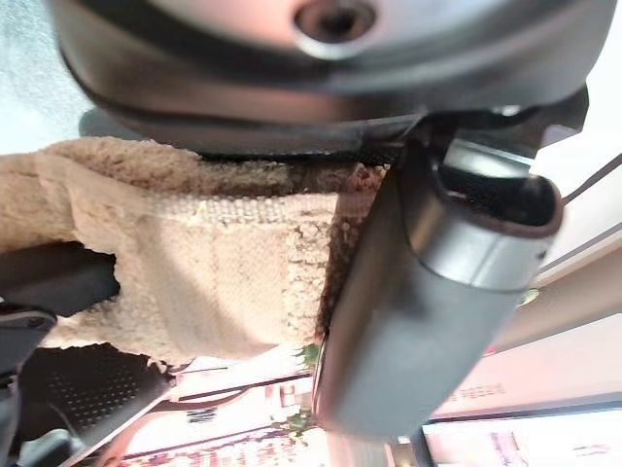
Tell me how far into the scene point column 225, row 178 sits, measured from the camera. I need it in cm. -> 7.3
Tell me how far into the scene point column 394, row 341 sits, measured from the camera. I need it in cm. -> 6.7
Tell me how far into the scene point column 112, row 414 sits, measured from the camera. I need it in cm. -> 15.8
